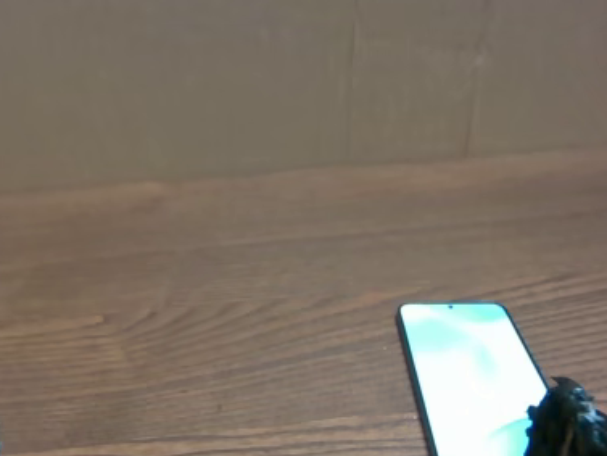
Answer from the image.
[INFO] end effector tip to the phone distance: 26.1 cm
